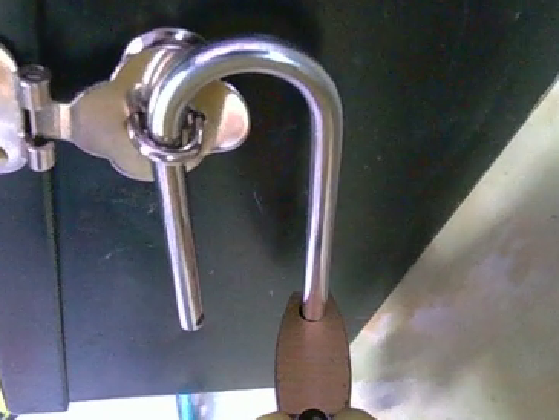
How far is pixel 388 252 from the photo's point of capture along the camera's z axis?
120mm

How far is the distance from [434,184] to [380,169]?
0.038 ft

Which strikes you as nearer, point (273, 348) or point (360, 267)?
point (360, 267)

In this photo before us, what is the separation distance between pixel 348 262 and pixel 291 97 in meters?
0.049

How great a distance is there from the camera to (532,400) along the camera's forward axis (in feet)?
0.295

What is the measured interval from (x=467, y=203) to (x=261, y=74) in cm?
5.0

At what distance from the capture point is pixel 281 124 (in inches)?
3.42

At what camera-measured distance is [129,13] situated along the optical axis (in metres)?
0.069

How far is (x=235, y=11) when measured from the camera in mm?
71

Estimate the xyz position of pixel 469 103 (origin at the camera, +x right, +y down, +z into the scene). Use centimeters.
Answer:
(2.9, -1.6, 8.9)

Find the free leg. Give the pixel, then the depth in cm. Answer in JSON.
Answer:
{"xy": [179, 252], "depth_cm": 9.4}

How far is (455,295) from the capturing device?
0.111 meters

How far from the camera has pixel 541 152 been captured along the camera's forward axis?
8.9 cm

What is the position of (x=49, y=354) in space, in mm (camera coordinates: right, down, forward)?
(-52, 33, 136)

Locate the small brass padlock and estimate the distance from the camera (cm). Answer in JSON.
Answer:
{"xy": [313, 360], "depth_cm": 10.1}

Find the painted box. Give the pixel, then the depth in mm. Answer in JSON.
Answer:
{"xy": [452, 31], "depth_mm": 78}

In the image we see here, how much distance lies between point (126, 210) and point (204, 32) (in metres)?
0.037

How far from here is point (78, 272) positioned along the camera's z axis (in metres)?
0.111

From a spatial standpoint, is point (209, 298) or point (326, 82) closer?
point (326, 82)

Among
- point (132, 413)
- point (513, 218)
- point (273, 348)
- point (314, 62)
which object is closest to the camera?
point (314, 62)

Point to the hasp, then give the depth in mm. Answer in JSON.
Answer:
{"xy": [71, 121], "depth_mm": 77}
